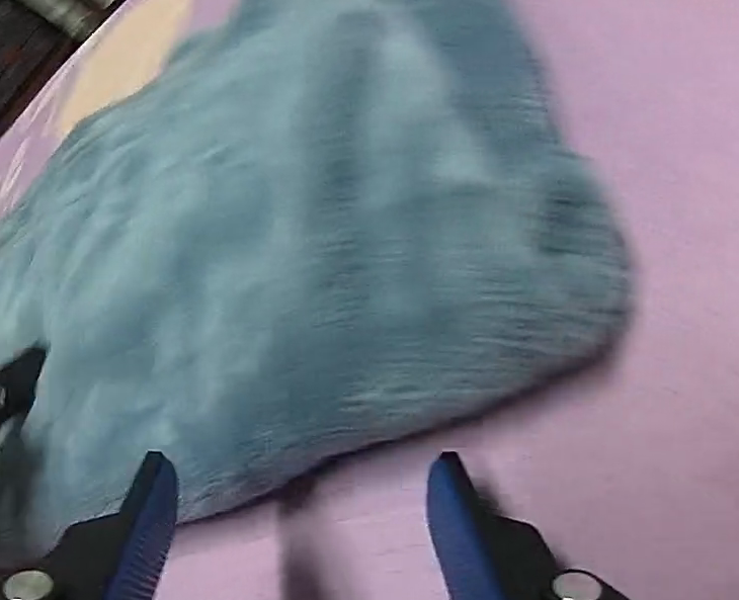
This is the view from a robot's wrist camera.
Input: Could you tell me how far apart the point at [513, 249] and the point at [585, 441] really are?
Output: Roughly 4.2cm
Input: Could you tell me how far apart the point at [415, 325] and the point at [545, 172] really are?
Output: Roughly 4.4cm
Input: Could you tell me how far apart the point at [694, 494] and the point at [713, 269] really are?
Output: Roughly 4.7cm
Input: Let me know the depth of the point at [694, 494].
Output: Roughly 10.1cm
